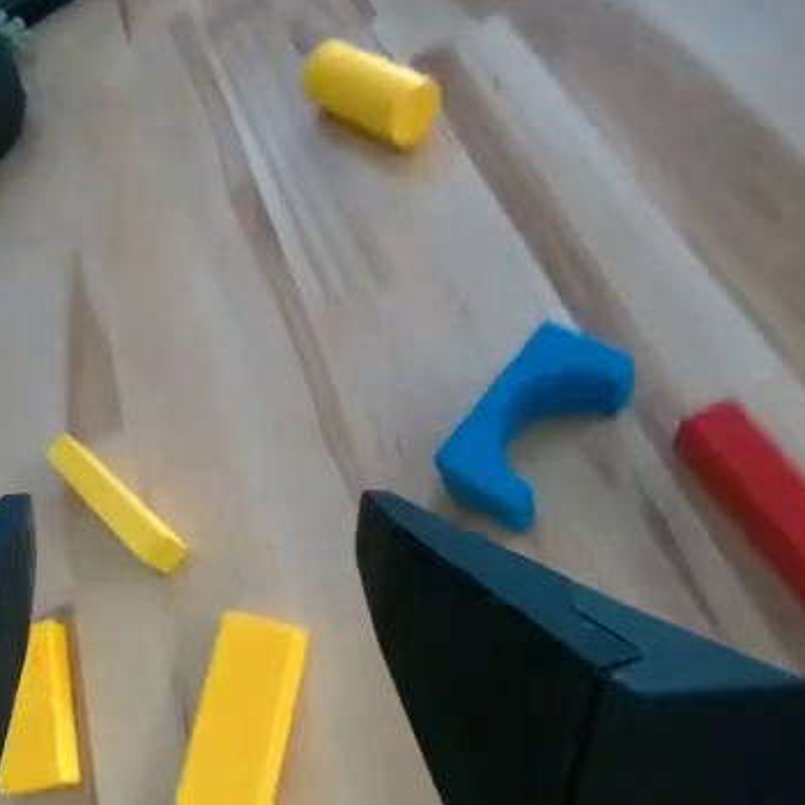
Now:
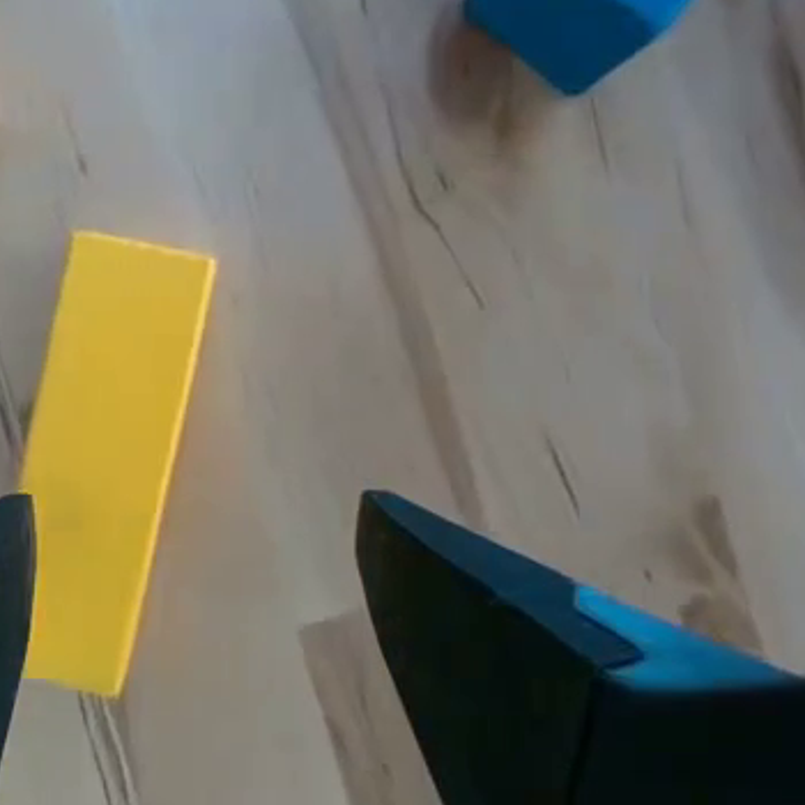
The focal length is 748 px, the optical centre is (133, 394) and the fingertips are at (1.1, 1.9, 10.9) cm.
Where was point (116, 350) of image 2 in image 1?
[243, 681]
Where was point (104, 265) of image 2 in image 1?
[240, 630]
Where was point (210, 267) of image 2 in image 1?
[302, 636]
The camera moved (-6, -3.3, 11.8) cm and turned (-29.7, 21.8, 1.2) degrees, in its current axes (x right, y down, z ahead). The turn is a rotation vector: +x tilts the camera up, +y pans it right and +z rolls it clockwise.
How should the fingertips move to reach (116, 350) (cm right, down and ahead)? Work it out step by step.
In image 1: (243, 681)
Lens distortion: small
Without the rotation = (243, 681) rotated by (29.7, -21.8, -1.2) degrees = (-49, 277)
Disparity in x = -49 - 116 = -165 px
Pixels from centre = -49 - 133 = -182 px
Depth = (focal length * move right - pixels from centre * move ahead) / disparity = (748 * (-6) - (-182) * 11.8) / (-165) = (-4488 - (-2147.6)) / (-165) = -2340.4 / (-165) = 14.2 cm
Right of the camera = (x - centre x) * depth / focal length = (116 - 133) * 14.2 / 748 = -0.3 cm
Down from the camera = (y - centre y) * depth / focal length = (350 - 394) * 14.2 / 748 = -0.8 cm
Offset = (right, down, depth) - fingertips = (-0.3, -0.8, 14.2) - (1.1, 1.9, 10.9) = (-1.4, -2.7, 3.3) cm
Is that point where the fingertips would close? no
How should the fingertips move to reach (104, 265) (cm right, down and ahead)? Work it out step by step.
In image 1: (240, 630)
Lens distortion: small
Without the rotation = (240, 630) rotated by (29.7, -21.8, -1.2) degrees = (-54, 229)
Disparity in x = -54 - 104 = -158 px
Pixels from centre = -54 - 133 = -187 px
Depth = (focal length * move right - pixels from centre * move ahead) / disparity = (748 * (-6) - (-187) * 11.8) / (-158) = (-4488 - (-2206.6)) / (-158) = -2281.4 / (-158) = 14.4 cm
Right of the camera = (x - centre x) * depth / focal length = (104 - 133) * 14.4 / 748 = -0.6 cm
Down from the camera = (y - centre y) * depth / focal length = (265 - 394) * 14.4 / 748 = -2.5 cm
Offset = (right, down, depth) - fingertips = (-0.6, -2.5, 14.4) - (1.1, 1.9, 10.9) = (-1.7, -4.4, 3.5) cm
Is that point where the fingertips would close? no
